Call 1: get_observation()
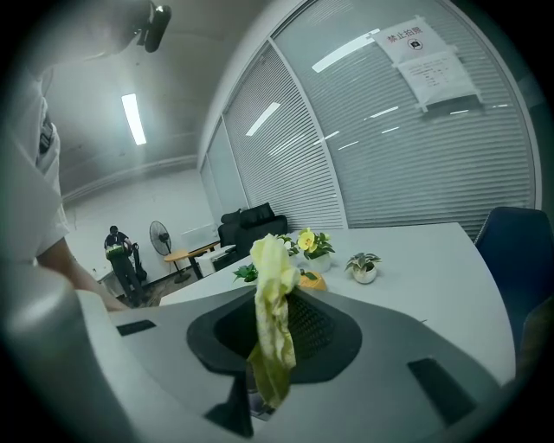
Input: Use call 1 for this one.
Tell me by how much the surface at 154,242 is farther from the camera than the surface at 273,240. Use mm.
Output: 2259
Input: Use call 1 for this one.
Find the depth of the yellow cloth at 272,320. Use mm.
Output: 91
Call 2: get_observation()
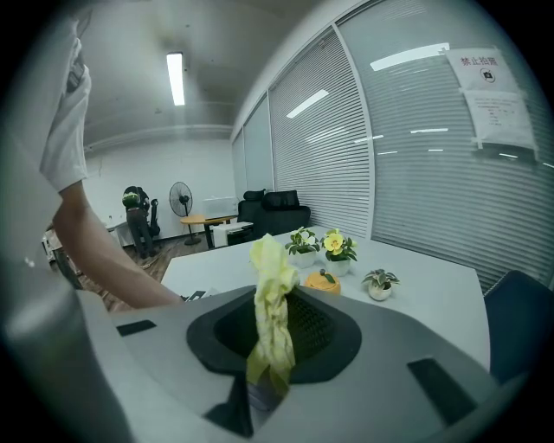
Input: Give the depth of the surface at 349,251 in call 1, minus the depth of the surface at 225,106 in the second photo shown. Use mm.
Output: -1847
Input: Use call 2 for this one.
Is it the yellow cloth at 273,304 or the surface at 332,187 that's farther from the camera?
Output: surface at 332,187
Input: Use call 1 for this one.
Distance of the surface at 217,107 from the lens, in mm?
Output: 1430
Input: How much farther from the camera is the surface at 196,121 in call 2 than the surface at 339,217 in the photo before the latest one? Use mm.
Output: 1650
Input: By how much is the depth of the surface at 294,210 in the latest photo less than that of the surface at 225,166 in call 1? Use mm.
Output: 712
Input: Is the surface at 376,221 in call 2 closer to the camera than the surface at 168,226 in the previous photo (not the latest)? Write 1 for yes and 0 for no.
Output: 1
